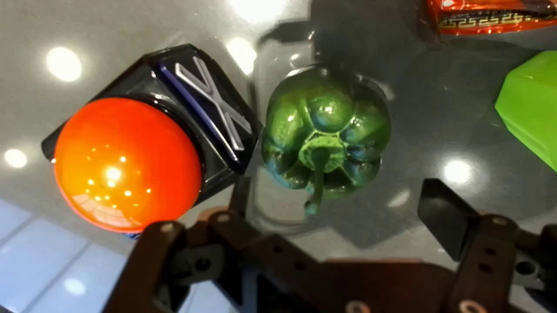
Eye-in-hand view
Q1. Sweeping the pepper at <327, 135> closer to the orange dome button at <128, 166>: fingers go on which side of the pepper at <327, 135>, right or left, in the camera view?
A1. right

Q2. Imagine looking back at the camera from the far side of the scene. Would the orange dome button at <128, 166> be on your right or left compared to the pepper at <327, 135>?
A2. right

